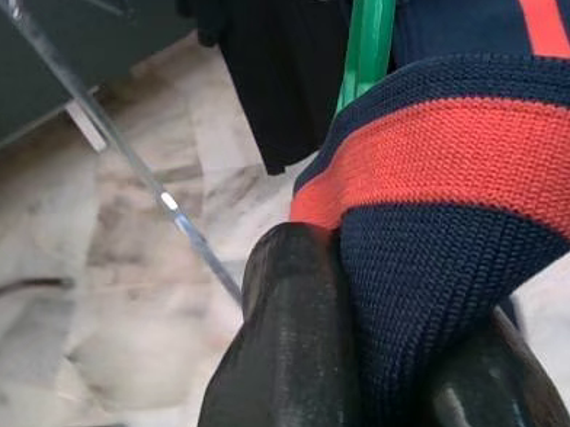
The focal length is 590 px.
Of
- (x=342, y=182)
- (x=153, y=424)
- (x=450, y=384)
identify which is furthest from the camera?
(x=153, y=424)

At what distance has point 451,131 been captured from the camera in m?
0.064

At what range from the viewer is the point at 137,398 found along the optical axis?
1.122 metres

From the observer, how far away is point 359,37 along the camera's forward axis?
12.7 cm

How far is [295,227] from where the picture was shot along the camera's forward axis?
8.2 centimetres

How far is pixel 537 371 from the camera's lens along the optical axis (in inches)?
2.30

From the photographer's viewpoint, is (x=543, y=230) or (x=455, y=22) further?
(x=455, y=22)

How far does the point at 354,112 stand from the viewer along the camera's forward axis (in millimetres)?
83

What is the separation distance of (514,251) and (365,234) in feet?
0.059

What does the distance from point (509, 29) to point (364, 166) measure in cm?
6.4

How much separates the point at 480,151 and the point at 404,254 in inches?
0.54

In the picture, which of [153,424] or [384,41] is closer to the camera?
[384,41]

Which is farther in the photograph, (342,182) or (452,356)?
(342,182)

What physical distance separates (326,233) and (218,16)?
995 mm

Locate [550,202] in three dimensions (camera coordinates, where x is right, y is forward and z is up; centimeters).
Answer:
(2.8, 5.9, 0.1)

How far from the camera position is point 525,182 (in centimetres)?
5.9

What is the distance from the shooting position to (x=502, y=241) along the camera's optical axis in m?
0.060

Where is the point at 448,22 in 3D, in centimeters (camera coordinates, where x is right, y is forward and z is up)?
(3.5, 12.3, 4.1)

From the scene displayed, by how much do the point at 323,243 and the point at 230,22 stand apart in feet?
3.318

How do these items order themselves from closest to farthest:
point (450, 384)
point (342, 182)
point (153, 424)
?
point (450, 384) < point (342, 182) < point (153, 424)

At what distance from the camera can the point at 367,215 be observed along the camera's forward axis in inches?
2.84

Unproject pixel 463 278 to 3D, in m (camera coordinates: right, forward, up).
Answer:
(0.019, 0.060, -0.007)
